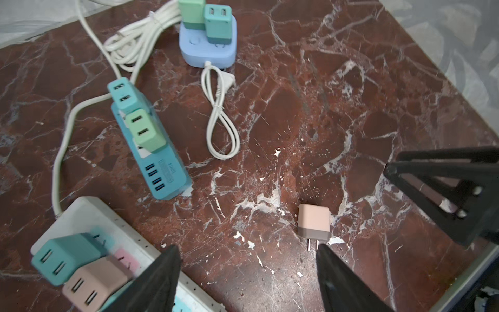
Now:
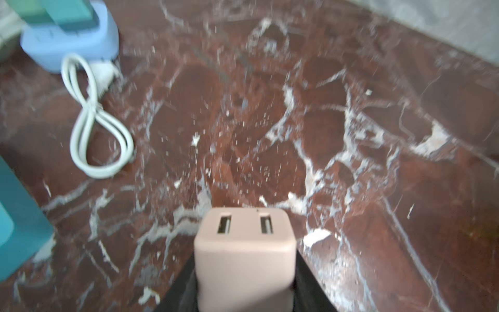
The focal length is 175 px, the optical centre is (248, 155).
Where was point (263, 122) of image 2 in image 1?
[324, 155]
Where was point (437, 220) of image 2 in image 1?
[413, 259]
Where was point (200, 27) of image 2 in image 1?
[297, 53]
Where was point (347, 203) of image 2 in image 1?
[361, 229]
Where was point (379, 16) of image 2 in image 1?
[451, 85]
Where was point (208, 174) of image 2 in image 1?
[281, 179]
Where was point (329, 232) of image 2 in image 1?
[344, 241]
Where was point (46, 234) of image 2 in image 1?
[188, 183]
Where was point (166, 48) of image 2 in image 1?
[268, 66]
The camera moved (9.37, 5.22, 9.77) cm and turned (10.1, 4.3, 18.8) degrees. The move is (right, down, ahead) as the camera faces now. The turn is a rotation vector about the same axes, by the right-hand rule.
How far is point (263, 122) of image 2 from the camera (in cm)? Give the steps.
Match in image 1: (324, 155)
Lens distortion: small
Corrected for the turn = (324, 155) rotated by (-10.1, -4.3, -18.8) degrees = (310, 163)
Shift in x = 310 − 263 = 47 px
Pixels from centre = 310 − 248 = 62 px
Depth = (focal length × move right − pixels from centre × move ahead) ÷ shift = (175 × 9.37 − 62 × 9.77) ÷ 47 = (1639.75 − 605.74) ÷ 47 = 1034.01 ÷ 47 = 22.0 cm
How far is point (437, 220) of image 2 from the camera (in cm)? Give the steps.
Match in image 1: (413, 259)
Lens distortion: small, but non-square pixels can throw off triangulation
Depth by eye ≈ 17.8 cm
